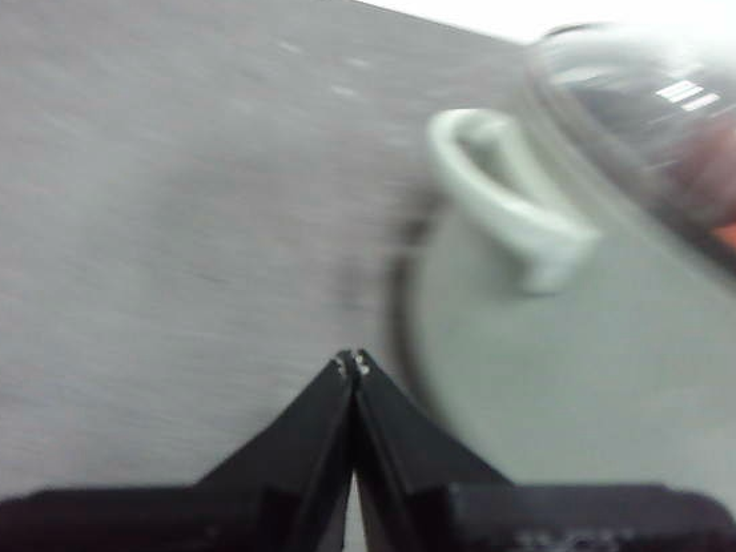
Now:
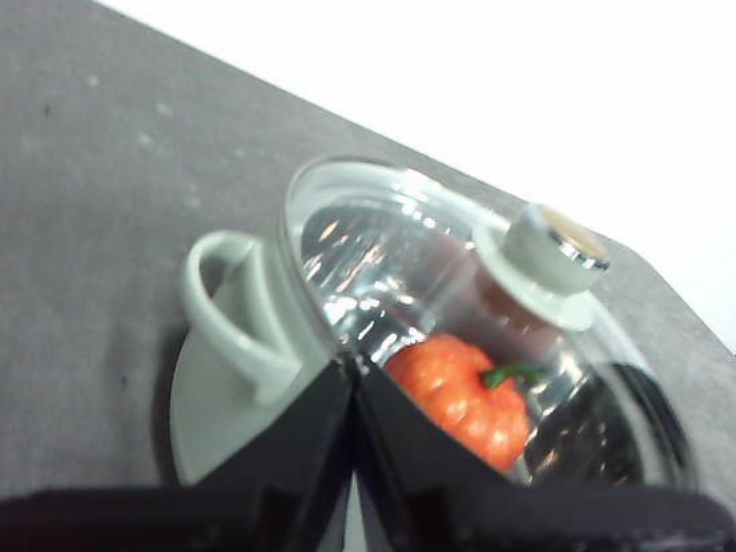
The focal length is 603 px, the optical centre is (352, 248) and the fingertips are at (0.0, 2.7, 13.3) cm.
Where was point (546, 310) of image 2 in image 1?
out of view
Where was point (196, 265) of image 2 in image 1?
[446, 140]
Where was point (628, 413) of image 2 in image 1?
out of view
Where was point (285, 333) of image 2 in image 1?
[569, 199]
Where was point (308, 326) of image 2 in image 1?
[597, 187]
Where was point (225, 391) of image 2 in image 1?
[485, 284]
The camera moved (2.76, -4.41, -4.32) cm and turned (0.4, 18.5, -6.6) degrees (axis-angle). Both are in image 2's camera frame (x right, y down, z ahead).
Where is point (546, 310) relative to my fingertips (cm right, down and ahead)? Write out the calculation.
In image 1: out of view, so can't triangulate
Depth ~ 26.3 cm
Right of the camera = (x - centre x) * depth / focal length = (546 - 352) * 26.3 / 603 = 8.5 cm
Down from the camera = (y - centre y) * depth / focal length = (310 - 248) * 26.3 / 603 = 2.7 cm
From the fingertips = (right, down, depth) - fingertips = (8.5, 2.7, 26.3) - (0.0, 2.7, 13.3) = (8.5, 0.0, 13.0) cm
Would closing now pinch that exact spot? no
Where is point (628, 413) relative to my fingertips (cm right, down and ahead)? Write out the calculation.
In image 1: out of view, so can't triangulate
Depth ~ 33.9 cm
Right of the camera = (x - centre x) * depth / focal length = (628 - 352) * 33.9 / 603 = 15.5 cm
Down from the camera = (y - centre y) * depth / focal length = (413 - 248) * 33.9 / 603 = 9.3 cm
From the fingertips = (right, down, depth) - fingertips = (15.5, 9.3, 33.9) - (0.0, 2.7, 13.3) = (15.5, 6.6, 20.6) cm
Would closing now pinch that exact spot? no
